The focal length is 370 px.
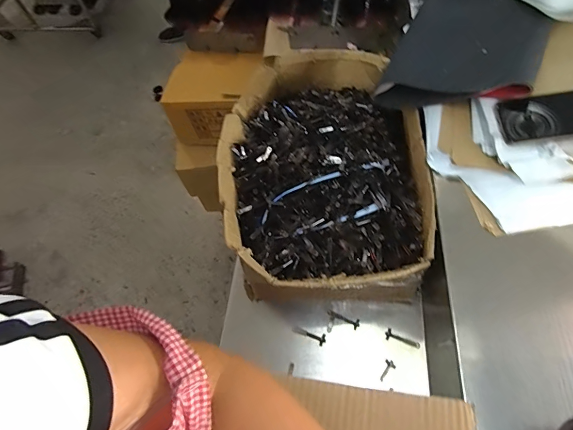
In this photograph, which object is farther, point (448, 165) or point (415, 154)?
point (415, 154)

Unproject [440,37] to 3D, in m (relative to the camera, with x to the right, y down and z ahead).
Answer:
(0.256, -0.297, 0.570)

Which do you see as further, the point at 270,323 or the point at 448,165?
the point at 270,323

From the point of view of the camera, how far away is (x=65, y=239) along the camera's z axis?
1.600 m

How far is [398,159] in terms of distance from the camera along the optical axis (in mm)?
586

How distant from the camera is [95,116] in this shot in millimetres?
1848

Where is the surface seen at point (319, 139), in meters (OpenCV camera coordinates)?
(0.055, -0.124, 0.594)

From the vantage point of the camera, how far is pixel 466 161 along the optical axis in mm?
495

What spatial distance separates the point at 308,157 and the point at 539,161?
328mm

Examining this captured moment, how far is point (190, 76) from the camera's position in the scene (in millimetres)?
1040

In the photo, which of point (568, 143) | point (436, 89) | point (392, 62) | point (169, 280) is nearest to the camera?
point (568, 143)

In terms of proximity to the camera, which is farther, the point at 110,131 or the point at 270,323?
the point at 110,131

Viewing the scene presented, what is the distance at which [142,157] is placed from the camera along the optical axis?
173.3 centimetres

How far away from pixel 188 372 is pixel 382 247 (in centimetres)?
31.6

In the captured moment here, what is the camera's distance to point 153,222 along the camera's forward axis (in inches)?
62.44

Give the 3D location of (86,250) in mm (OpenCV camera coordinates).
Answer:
(-760, 128, 1565)

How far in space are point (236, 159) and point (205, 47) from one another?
28.16 inches

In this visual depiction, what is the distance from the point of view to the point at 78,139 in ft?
5.923

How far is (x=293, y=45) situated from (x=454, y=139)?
496mm

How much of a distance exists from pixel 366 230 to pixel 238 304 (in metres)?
0.232

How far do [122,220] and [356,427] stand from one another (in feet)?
4.788

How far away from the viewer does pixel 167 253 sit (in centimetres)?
150.6

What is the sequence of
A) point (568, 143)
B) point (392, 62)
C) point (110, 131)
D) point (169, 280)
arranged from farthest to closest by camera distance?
point (110, 131) → point (169, 280) → point (392, 62) → point (568, 143)
